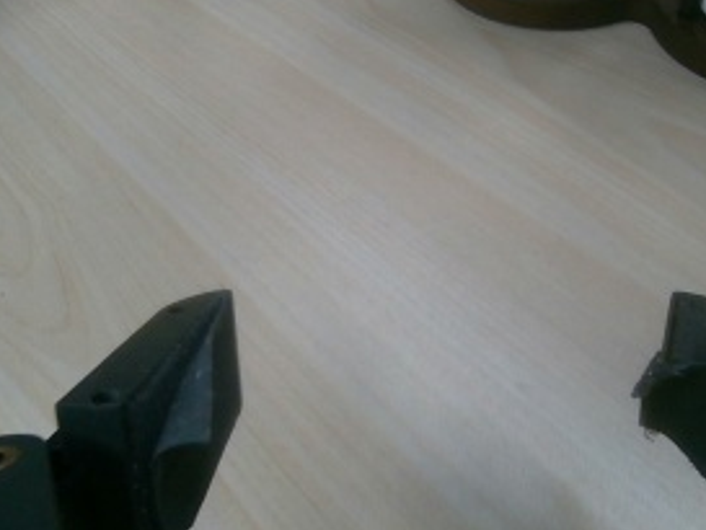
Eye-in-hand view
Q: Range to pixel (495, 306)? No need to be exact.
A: About 0.16 m.
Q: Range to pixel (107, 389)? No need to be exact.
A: About 0.07 m.
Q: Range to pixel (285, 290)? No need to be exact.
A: About 0.17 m.
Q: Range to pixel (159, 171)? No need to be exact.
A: About 0.21 m.
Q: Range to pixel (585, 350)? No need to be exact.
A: About 0.15 m.
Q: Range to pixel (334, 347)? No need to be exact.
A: About 0.16 m.
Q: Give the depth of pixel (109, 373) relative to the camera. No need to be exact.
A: About 0.07 m.
